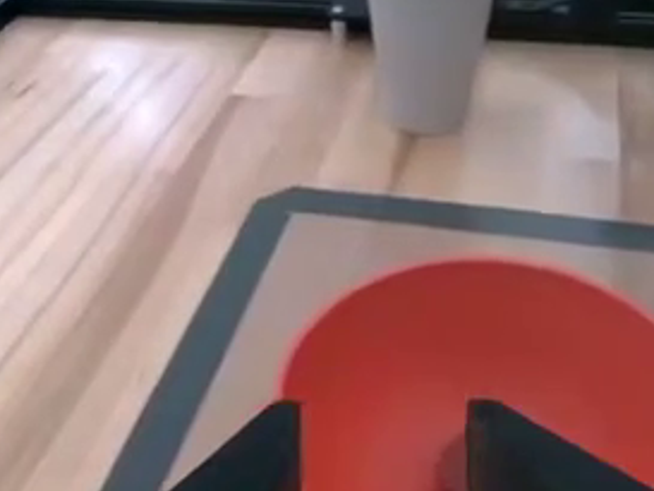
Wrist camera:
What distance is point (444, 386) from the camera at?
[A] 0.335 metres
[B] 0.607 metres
[A]
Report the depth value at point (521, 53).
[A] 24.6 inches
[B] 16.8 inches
[A]
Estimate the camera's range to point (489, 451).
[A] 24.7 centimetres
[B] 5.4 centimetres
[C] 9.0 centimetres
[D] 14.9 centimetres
[C]
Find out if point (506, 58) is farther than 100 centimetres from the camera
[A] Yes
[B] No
[B]
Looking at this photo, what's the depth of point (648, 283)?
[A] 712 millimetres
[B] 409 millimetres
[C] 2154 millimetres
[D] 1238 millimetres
[B]
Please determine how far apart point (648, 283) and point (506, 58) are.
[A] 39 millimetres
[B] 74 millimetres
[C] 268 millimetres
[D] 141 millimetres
[C]
